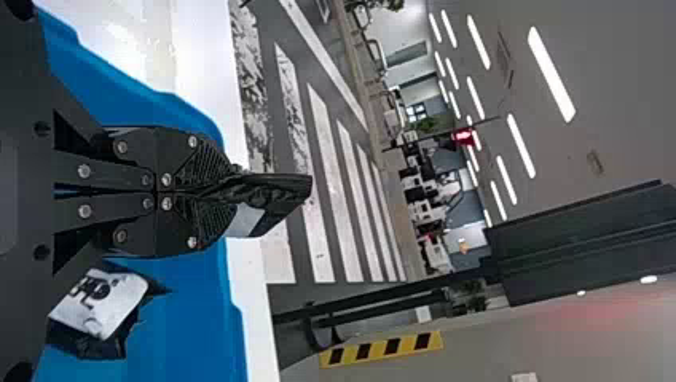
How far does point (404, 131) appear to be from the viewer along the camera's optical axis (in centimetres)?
799.5

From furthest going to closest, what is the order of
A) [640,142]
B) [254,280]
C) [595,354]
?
[640,142]
[595,354]
[254,280]

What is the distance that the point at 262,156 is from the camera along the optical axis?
7.701 ft

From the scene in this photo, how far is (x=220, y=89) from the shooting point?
0.575m

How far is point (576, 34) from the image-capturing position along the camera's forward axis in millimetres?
3360

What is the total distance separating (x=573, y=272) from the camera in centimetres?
135.9

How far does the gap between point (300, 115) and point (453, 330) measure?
2309mm

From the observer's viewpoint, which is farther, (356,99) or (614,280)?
(356,99)

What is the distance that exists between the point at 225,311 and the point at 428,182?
28.663ft

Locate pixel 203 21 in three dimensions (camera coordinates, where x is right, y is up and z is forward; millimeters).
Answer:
(-239, 287, 586)

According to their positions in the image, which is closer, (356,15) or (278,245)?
(278,245)

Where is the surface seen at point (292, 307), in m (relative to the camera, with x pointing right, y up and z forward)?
(-0.314, -0.735, 2.138)

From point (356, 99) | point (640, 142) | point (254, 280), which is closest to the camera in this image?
point (254, 280)

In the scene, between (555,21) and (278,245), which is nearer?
(278,245)

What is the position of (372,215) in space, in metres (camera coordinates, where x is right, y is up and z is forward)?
(0.429, -0.391, 5.153)

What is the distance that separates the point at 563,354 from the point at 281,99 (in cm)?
265.1

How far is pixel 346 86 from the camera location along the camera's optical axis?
631.1 centimetres

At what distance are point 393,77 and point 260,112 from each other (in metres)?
6.046

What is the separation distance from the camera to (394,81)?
796.0cm

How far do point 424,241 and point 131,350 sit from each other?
9.148 metres

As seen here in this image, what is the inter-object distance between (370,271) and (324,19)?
4.563 metres

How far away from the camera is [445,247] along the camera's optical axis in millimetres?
9087

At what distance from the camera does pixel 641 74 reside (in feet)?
8.702
